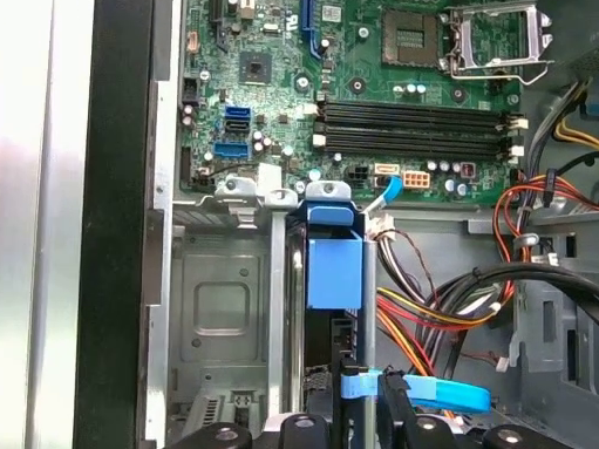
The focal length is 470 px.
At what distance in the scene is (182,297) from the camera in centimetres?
32.3

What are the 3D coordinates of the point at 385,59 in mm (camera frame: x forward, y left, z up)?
(331, -62, 119)

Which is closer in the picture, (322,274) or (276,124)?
(322,274)

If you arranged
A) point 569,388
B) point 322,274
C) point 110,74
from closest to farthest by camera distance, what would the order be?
1. point 110,74
2. point 322,274
3. point 569,388

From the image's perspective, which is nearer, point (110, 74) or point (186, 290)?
point (110, 74)

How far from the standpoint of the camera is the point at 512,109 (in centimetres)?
33.9

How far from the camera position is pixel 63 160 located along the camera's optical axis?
12.74 inches

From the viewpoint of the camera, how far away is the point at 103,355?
15.0 cm

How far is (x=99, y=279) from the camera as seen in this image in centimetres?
15.1

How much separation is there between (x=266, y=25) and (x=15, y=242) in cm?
22.5

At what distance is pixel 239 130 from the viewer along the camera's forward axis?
314 mm

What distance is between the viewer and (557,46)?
313 millimetres

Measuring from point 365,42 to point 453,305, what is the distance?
19.4 cm

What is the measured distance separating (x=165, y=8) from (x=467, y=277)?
22.5cm

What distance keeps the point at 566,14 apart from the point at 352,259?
0.259 m

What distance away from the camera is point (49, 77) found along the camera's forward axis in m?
0.326

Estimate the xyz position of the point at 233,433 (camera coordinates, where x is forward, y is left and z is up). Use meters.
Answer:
(0.107, 0.015, -0.048)
